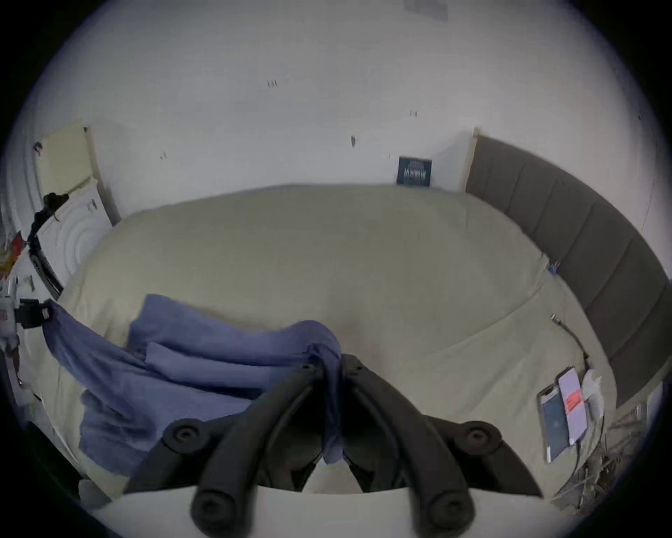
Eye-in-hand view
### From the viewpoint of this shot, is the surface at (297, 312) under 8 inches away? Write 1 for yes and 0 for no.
0

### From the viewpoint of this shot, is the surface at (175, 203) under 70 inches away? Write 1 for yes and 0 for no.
1

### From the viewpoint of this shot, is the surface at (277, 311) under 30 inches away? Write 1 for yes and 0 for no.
1

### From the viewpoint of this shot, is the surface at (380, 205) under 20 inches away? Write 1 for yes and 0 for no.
0

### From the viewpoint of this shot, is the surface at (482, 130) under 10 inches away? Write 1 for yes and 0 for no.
0

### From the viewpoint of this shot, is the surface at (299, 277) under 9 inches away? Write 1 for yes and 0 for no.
0

